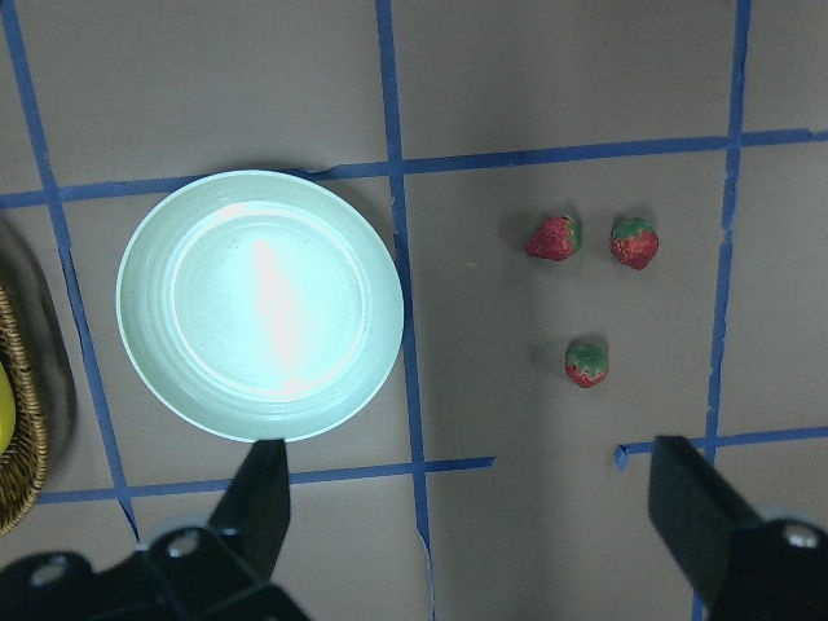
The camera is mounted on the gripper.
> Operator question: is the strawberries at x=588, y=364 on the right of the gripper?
yes
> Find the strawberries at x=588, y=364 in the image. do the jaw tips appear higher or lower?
lower
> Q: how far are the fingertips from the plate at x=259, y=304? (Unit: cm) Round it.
31 cm
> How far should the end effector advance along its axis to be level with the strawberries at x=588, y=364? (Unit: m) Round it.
0.28 m
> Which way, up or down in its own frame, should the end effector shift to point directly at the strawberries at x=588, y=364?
down
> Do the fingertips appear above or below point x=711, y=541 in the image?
above
